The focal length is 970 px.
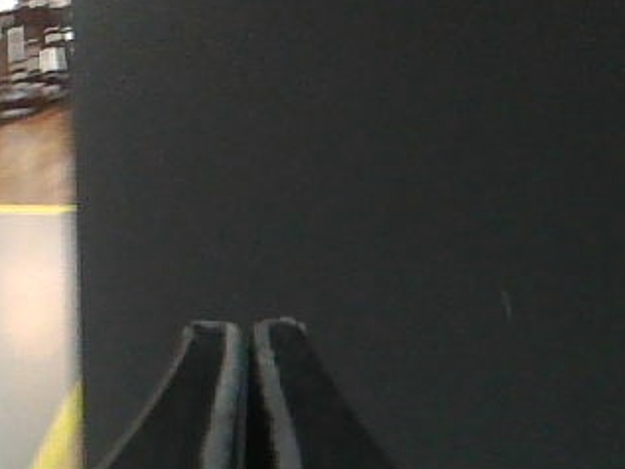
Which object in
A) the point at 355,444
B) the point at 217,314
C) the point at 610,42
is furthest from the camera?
the point at 217,314

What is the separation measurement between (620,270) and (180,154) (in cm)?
19.5

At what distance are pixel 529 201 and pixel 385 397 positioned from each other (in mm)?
112

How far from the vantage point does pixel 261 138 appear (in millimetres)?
422

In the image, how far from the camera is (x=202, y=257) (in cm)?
43.8

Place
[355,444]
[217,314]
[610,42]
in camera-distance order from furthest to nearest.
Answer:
[217,314]
[610,42]
[355,444]

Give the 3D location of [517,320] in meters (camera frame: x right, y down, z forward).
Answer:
(0.089, 0.037, 0.435)

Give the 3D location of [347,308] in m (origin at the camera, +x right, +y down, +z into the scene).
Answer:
(0.016, 0.033, 0.440)

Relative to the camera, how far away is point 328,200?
1.387ft

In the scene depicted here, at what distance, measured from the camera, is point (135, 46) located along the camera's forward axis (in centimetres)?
41.6

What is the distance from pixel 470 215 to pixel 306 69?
93 millimetres

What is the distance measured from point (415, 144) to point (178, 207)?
0.111 metres

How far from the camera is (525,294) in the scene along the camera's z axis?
16.95 inches

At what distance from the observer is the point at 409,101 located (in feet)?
1.316

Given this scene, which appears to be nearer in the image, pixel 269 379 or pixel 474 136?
pixel 269 379

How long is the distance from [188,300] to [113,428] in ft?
0.283

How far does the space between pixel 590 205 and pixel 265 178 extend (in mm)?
136

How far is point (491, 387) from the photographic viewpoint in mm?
448

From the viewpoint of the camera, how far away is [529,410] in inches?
17.73

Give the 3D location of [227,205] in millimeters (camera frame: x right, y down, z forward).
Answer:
(-37, -13, 429)

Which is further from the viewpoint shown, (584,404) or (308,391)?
(584,404)

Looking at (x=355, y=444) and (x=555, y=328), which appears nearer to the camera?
(x=355, y=444)

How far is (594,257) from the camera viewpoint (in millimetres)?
421
